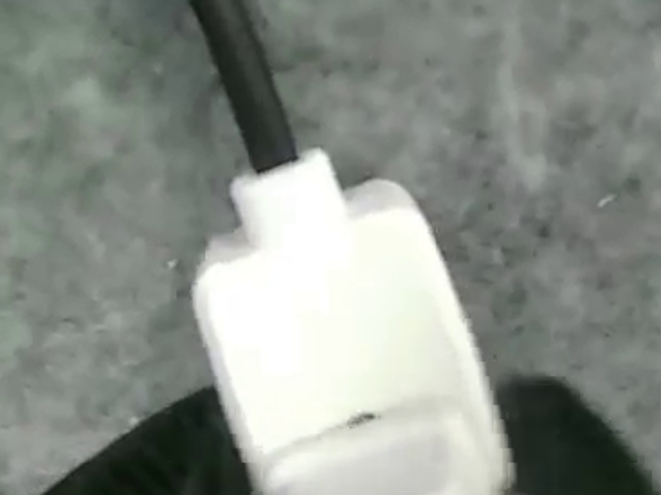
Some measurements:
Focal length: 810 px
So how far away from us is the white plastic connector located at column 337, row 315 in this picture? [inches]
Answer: 3.7
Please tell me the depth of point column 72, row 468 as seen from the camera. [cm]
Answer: 10.2
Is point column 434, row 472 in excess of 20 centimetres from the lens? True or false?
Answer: false
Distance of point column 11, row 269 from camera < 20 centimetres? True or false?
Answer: true
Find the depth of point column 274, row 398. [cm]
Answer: 9.6
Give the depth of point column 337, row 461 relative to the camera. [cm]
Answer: 9.6
